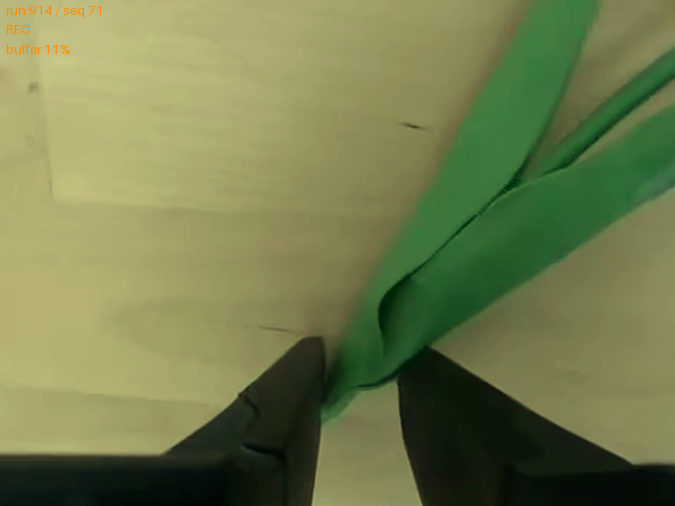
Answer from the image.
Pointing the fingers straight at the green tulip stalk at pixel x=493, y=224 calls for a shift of 25 millimeters to the right and 31 millimeters up.
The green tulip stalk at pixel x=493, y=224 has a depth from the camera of 95 millimeters.
